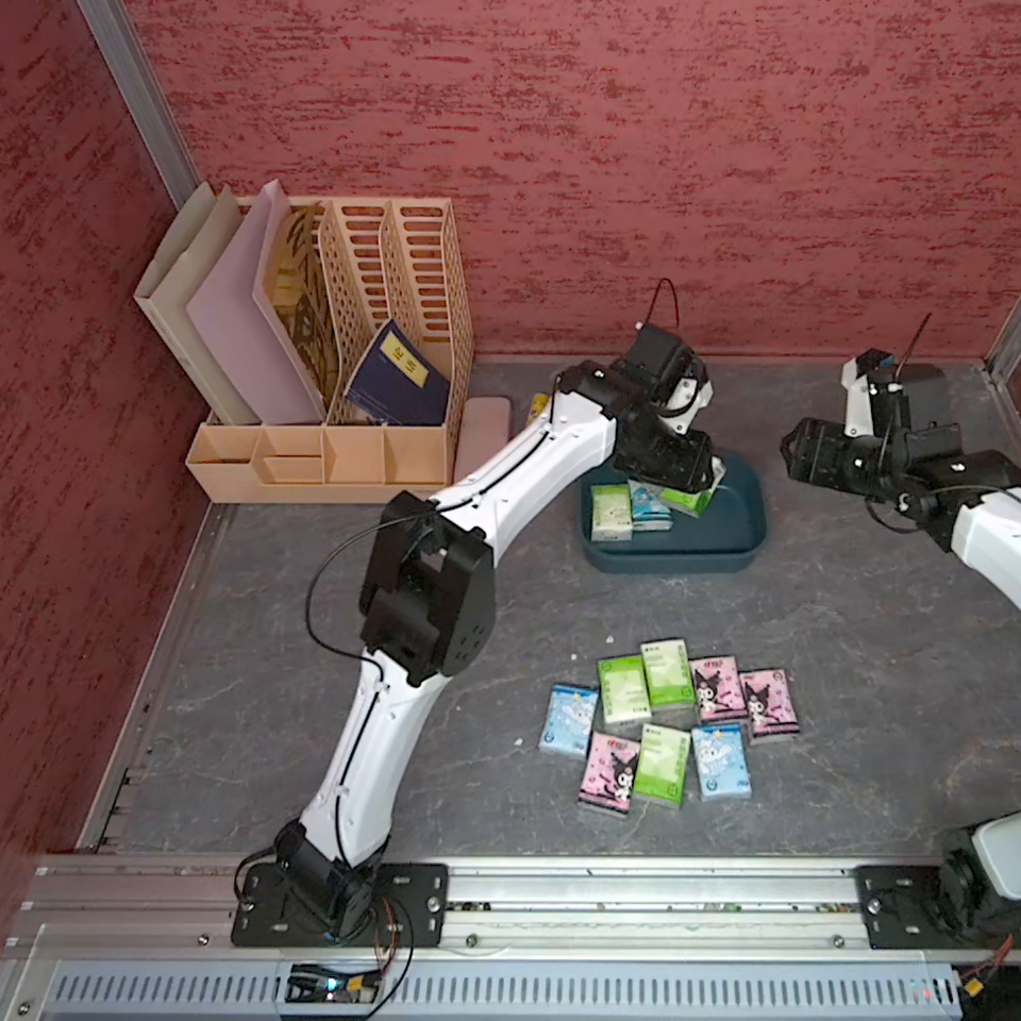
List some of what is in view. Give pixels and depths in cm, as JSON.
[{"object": "green tissue pack", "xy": [667, 665], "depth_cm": 88.4}, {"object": "pink Kuromi pack bottom", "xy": [611, 765], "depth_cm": 81.9}, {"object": "aluminium front rail", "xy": [525, 940], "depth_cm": 74.6}, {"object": "pink Kuromi pack", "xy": [768, 696], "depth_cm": 86.8}, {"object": "pink folder", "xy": [261, 369], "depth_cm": 102.3}, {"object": "green tissue pack bottom", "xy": [663, 760], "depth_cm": 82.2}]
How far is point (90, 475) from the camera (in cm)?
84.9
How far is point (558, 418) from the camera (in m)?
0.67
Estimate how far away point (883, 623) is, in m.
0.96
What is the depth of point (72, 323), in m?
0.82
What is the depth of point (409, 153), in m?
0.99
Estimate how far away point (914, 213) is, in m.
1.06
